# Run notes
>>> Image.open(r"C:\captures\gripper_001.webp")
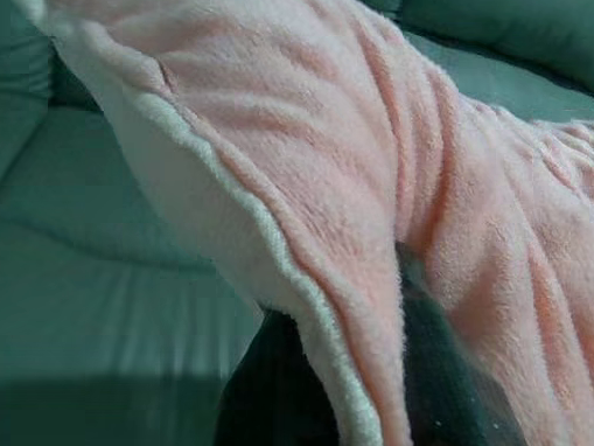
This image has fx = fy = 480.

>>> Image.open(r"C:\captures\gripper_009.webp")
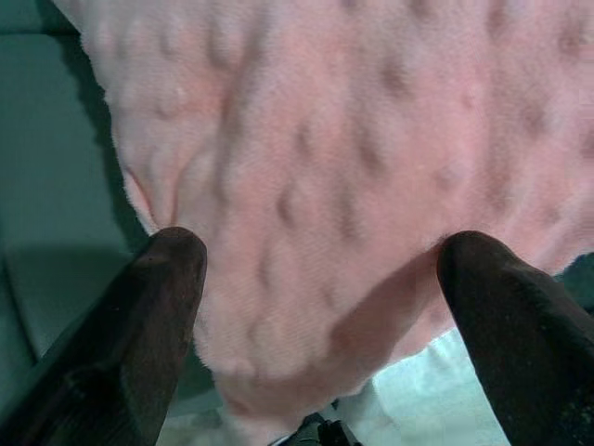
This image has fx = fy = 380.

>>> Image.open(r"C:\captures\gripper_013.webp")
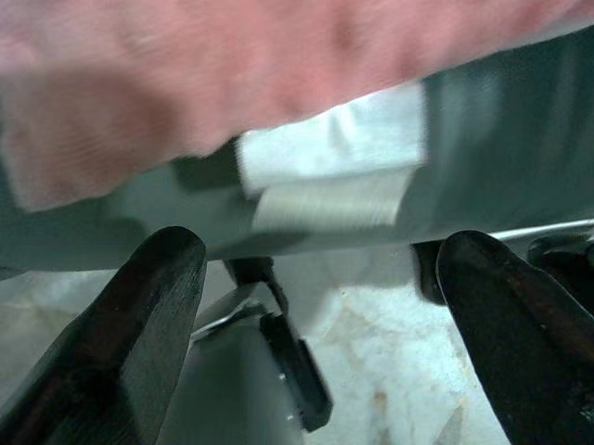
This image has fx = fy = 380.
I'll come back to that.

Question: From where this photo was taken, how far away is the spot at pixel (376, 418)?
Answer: 66.3 centimetres

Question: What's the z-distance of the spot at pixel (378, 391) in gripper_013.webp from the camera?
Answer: 65.3 centimetres

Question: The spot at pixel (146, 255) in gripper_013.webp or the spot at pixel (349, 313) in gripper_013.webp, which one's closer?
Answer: the spot at pixel (146, 255) in gripper_013.webp

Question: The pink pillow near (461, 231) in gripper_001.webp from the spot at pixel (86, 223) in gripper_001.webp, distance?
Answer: 54.9 centimetres

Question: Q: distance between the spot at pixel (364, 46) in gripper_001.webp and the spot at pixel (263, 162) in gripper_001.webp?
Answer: 5.4 centimetres

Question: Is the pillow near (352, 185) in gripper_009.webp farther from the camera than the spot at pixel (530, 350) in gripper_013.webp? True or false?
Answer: true

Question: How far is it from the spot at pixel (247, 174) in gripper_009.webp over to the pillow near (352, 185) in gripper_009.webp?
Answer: 2.7 centimetres

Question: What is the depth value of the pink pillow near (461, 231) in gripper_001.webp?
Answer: 10.0 centimetres

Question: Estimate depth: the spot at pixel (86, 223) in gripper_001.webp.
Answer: 57.0 centimetres

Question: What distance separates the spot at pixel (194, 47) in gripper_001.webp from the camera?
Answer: 9.3 centimetres

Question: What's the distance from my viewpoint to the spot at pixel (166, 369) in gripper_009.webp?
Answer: 7.8 centimetres

